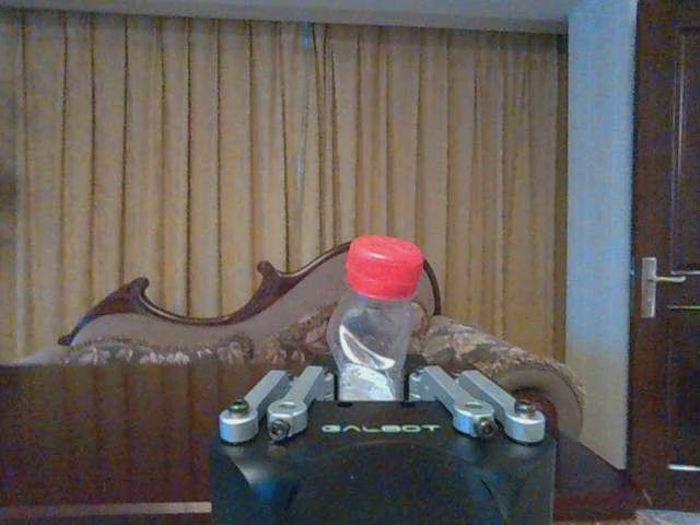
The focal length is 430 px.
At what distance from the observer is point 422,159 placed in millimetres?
2547

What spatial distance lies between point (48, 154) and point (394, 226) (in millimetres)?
1987

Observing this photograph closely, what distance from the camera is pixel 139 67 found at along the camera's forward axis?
7.823ft

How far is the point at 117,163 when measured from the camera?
7.826 feet

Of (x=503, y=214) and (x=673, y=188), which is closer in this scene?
(x=673, y=188)

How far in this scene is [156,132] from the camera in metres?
2.394

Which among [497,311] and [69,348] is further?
[497,311]

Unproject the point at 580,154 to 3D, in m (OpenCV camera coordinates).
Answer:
(1.151, -0.545, 2.080)

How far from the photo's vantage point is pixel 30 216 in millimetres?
2356

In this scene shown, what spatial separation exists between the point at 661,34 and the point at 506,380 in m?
1.521

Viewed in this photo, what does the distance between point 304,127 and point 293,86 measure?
0.787ft

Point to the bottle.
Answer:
(372, 334)

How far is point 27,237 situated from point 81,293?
0.418 meters

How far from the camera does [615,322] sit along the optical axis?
5.968 feet

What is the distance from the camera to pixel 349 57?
249.6 cm

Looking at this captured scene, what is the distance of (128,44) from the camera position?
237.9 cm

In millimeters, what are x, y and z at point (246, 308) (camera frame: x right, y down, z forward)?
(-450, 197, 1954)
